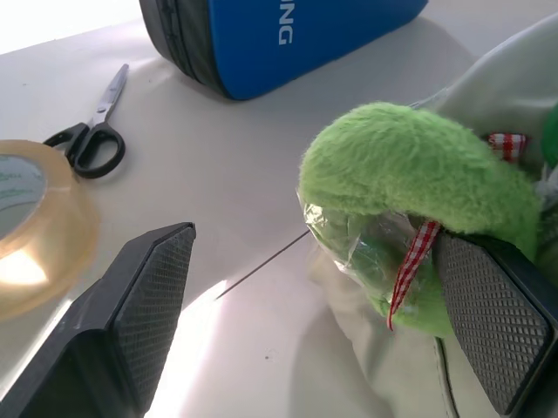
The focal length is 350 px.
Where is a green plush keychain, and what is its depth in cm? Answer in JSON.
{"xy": [386, 158], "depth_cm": 7.4}
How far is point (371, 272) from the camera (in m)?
0.104
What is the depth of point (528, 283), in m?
0.065
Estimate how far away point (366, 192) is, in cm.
7.9
